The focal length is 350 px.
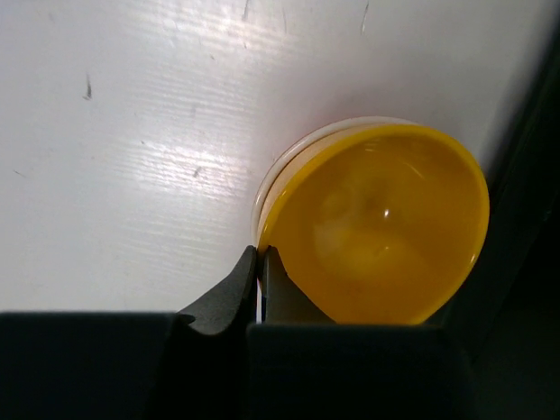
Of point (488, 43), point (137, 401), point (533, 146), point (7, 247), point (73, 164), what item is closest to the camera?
point (137, 401)

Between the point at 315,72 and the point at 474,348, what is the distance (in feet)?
0.600

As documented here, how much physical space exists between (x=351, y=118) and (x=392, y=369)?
0.648 ft

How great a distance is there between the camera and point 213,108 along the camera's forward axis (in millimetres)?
212

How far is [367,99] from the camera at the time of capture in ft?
0.684

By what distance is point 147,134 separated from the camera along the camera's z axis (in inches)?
8.62

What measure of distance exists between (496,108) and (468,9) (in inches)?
2.29

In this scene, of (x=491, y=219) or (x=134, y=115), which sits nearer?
(x=491, y=219)

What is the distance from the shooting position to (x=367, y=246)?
0.660ft

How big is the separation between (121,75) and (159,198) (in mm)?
78

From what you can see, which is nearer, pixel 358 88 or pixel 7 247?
pixel 358 88

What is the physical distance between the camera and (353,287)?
0.654 feet

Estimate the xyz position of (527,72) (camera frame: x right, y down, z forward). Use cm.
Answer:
(14.1, -7.9, 20.1)

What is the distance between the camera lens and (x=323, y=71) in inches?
8.01

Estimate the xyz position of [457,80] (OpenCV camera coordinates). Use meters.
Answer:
(0.103, -0.075, 0.203)

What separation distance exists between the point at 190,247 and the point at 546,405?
21.3 cm

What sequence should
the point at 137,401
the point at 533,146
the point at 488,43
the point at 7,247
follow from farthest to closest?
the point at 7,247
the point at 488,43
the point at 533,146
the point at 137,401

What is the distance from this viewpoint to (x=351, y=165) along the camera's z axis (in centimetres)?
18.3

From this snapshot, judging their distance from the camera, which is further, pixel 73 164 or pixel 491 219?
pixel 73 164

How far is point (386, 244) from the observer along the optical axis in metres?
0.199

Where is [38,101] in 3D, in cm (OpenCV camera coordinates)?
(-14.8, -6.6, 21.3)

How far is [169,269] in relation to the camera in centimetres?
25.5

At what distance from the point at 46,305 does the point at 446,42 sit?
0.330m
